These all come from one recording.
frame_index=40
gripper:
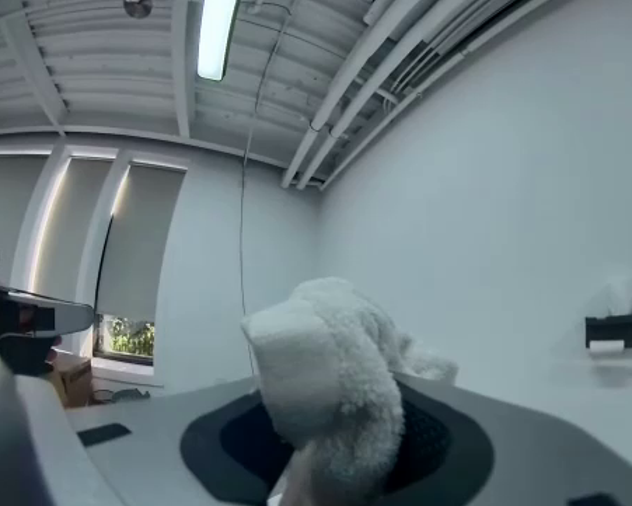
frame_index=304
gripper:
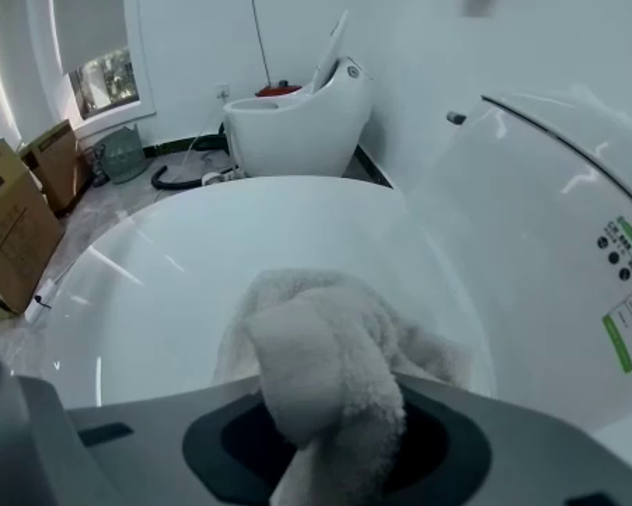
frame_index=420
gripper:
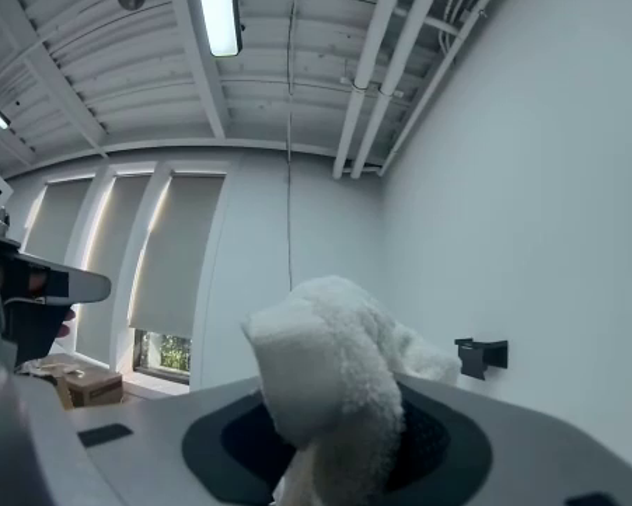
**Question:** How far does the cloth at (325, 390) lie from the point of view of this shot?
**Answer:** 0.2 ft

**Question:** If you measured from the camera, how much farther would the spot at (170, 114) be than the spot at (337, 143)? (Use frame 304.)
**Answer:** 1.3 ft

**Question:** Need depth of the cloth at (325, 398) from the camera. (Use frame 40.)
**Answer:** 0.2 ft

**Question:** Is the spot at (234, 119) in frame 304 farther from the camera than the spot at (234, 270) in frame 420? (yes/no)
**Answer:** no

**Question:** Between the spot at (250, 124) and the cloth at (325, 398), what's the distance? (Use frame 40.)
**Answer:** 7.8 ft

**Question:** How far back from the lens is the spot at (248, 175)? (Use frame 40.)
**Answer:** 7.4 ft

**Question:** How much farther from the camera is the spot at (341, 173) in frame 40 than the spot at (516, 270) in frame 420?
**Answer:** 5.1 ft

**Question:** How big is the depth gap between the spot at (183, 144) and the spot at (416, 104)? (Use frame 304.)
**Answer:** 2.3 ft

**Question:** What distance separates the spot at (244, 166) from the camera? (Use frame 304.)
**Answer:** 3.2 ft

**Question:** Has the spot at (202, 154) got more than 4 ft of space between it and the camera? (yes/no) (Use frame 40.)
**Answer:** yes

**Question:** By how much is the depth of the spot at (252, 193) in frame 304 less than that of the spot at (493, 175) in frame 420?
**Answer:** 1.2 ft

